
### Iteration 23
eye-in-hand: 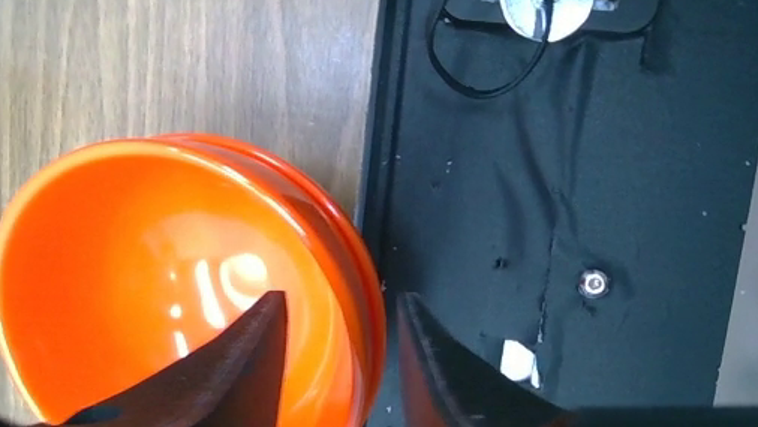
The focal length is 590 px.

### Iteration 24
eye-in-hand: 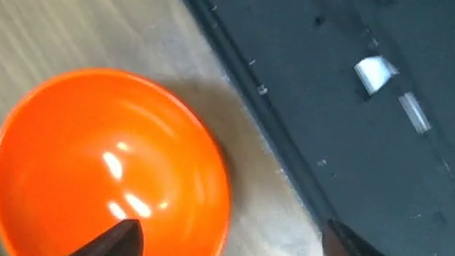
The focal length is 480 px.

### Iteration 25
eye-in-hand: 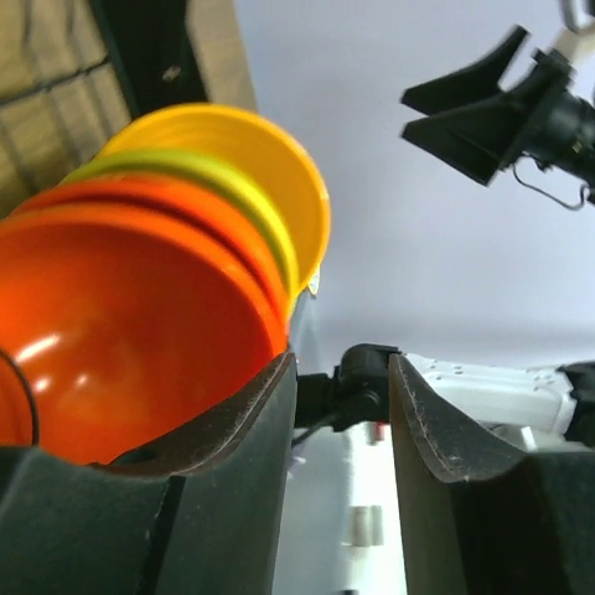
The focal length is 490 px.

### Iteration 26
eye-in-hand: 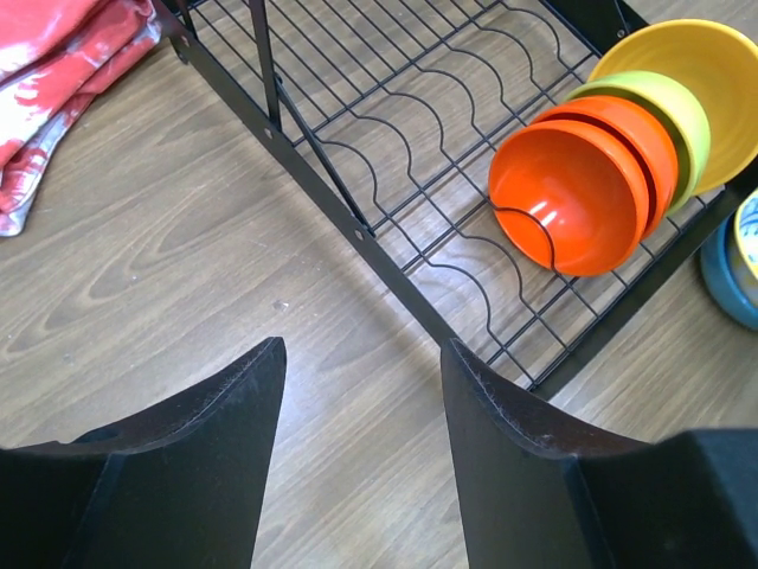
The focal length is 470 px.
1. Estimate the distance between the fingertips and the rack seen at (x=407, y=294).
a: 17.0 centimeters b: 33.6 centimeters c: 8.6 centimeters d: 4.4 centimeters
a
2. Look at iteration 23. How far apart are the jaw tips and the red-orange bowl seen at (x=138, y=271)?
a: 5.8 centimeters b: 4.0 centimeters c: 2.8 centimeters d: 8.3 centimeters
d
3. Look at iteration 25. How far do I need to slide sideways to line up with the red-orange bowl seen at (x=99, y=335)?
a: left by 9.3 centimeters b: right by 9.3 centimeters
a
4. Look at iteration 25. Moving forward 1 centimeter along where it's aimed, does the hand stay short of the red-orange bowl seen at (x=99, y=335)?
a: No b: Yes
b
